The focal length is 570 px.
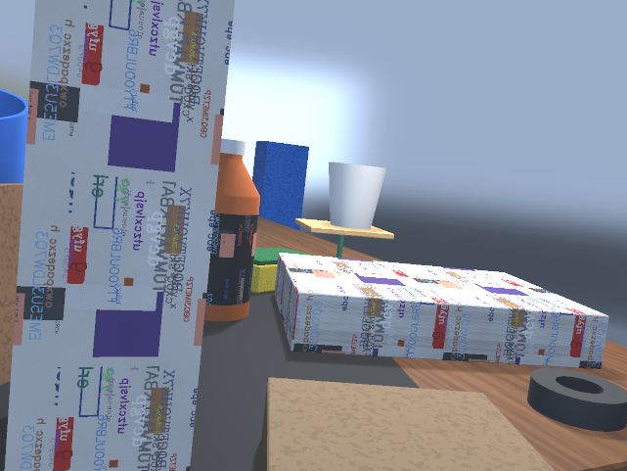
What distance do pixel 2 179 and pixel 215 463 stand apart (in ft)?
0.711

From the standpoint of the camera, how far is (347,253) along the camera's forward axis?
1.081 meters

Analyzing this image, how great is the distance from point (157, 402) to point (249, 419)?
137 mm

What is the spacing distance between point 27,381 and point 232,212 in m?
0.335

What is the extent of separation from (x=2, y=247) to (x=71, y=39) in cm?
19.2

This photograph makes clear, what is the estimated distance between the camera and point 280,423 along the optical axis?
0.848 feet

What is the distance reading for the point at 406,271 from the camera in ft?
2.052

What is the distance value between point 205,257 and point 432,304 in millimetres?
309

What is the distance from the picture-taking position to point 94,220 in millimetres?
196

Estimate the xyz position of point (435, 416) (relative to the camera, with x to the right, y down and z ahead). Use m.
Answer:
(0.060, 0.089, 0.284)

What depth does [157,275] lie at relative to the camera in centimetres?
20.5

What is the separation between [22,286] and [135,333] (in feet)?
0.130

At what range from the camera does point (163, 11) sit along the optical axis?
193 mm

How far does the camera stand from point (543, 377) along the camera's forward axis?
0.413 metres

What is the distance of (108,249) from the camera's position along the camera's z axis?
0.199m

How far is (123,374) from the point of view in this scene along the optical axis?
20.6 cm

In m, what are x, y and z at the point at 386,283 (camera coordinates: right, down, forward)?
(0.070, 0.045, 0.543)

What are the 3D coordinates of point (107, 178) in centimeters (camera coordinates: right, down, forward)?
(-7.0, -1.9, 19.5)
